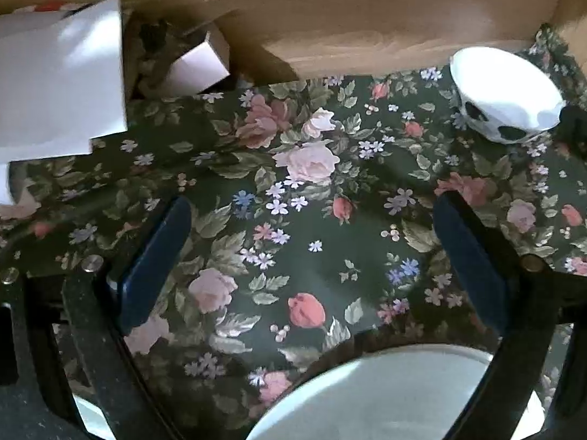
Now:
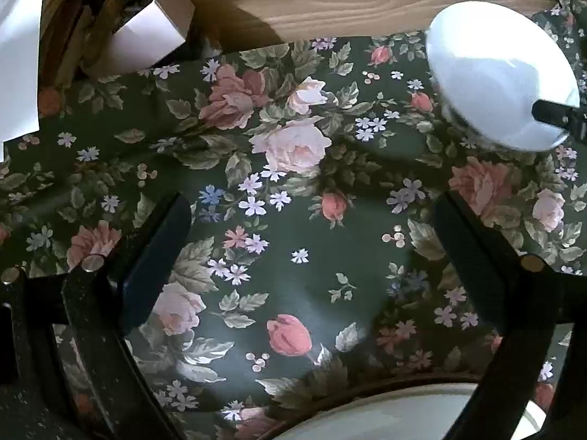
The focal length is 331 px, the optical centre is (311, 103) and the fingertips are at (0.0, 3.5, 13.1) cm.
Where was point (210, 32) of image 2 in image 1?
[244, 69]
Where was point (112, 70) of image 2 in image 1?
[170, 93]
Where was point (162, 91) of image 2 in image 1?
[209, 113]
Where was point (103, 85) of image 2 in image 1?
[165, 103]
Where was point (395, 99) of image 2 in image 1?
[391, 127]
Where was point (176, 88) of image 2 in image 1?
[220, 111]
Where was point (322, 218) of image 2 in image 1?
[333, 217]
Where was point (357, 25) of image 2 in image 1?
[361, 65]
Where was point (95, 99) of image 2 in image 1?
[158, 114]
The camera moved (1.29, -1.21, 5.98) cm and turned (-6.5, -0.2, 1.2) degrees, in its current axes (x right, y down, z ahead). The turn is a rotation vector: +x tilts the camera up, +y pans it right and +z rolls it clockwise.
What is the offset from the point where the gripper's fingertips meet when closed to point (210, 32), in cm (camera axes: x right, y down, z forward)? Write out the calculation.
Same point in image 1: (244, 69)
Lens distortion: too large to triangulate
Estimated depth ≈ 24.5 cm
Right of the camera ≈ -7.9 cm
Down from the camera ≈ -5.5 cm
Offset = (right, down, depth) - fingertips = (-7.9, -5.5, 24.5) - (0.0, 3.5, 13.1) = (-7.9, -9.0, 11.4) cm
Between the fingers? no
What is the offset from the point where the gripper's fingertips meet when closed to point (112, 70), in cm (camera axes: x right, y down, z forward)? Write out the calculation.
Same point in image 1: (170, 93)
Lens distortion: too large to triangulate
Estimated depth ≈ 17.5 cm
Right of the camera ≈ -12.1 cm
Down from the camera ≈ -2.0 cm
Offset = (right, down, depth) - fingertips = (-12.1, -2.0, 17.5) - (0.0, 3.5, 13.1) = (-12.1, -5.5, 4.4) cm
Between the fingers? no
